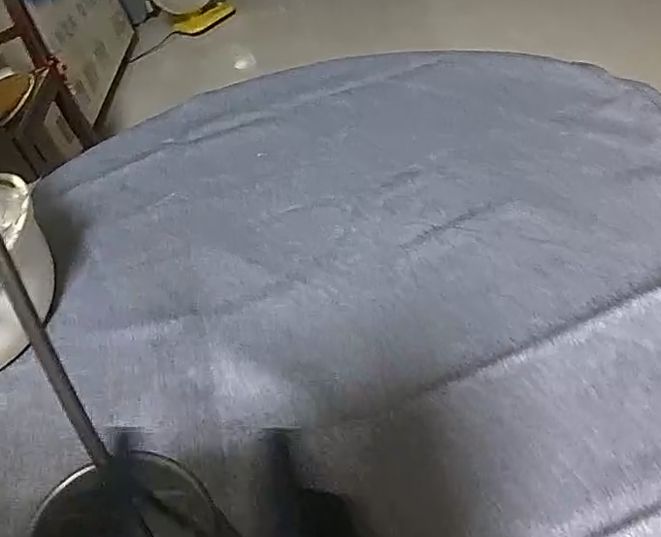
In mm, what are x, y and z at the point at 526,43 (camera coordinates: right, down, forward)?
(674, -725, 1798)

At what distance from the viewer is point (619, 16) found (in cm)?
180.6

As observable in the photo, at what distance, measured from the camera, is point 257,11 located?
242.9cm

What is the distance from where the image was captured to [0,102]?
3.968 ft

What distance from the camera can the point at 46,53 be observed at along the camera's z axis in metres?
1.288

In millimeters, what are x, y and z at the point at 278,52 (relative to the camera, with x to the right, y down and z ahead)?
(-168, -791, 2091)

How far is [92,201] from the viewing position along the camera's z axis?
0.516 m

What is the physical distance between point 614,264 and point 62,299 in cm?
39.9

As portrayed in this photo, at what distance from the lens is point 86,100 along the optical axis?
186.4 centimetres

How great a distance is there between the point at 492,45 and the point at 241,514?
6.097 ft

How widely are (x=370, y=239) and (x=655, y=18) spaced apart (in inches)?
77.70

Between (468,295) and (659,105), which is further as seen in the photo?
(659,105)

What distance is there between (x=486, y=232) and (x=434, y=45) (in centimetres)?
169.5

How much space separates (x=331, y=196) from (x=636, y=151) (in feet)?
0.793

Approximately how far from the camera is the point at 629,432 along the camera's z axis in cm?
27.4

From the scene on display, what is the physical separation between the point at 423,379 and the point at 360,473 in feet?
0.209

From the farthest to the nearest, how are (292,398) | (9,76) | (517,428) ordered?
(9,76)
(292,398)
(517,428)

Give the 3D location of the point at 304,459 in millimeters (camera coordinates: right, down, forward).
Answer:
(-11, 101, 305)

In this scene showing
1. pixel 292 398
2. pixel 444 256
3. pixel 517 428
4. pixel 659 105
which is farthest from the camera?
pixel 659 105

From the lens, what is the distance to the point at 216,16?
2.399 metres

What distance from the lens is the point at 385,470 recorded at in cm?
29.2

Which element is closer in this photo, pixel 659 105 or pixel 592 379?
pixel 592 379

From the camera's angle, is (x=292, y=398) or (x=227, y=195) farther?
(x=227, y=195)
